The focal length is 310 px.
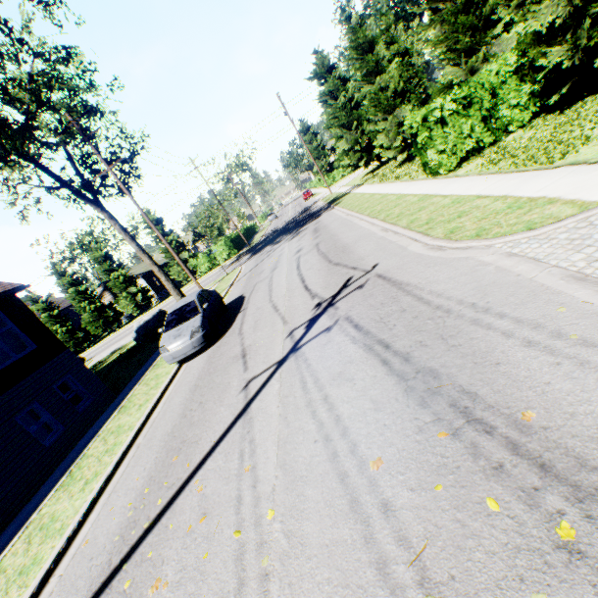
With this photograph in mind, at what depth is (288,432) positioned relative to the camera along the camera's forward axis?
4.77m

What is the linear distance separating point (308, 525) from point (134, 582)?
2.58 m

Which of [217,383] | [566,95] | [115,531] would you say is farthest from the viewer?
[566,95]

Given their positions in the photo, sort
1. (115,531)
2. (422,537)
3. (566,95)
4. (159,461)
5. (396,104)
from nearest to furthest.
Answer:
(422,537) < (115,531) < (159,461) < (566,95) < (396,104)

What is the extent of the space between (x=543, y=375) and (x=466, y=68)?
20.8 metres

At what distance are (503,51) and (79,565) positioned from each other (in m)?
25.3

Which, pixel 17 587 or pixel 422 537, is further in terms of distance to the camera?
pixel 17 587

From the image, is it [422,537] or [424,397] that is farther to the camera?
[424,397]

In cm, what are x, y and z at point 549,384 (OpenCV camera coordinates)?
(251, 86, 311)

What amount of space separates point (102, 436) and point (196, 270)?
113 feet

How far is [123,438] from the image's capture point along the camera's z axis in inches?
320

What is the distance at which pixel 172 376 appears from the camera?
10462mm

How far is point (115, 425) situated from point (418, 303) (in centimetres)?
921

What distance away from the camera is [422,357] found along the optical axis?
14.8 ft

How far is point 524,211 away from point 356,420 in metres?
5.57

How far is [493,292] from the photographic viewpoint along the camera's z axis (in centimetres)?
483

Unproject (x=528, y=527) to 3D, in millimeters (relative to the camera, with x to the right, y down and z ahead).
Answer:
(1697, 1689, 2292)

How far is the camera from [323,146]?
56.4 m

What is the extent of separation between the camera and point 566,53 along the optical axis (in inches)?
386

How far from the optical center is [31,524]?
6.84 m

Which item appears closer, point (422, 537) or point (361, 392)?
point (422, 537)

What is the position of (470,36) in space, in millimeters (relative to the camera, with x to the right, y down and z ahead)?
(9356, -14327, 17021)

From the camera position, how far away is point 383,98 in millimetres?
21333
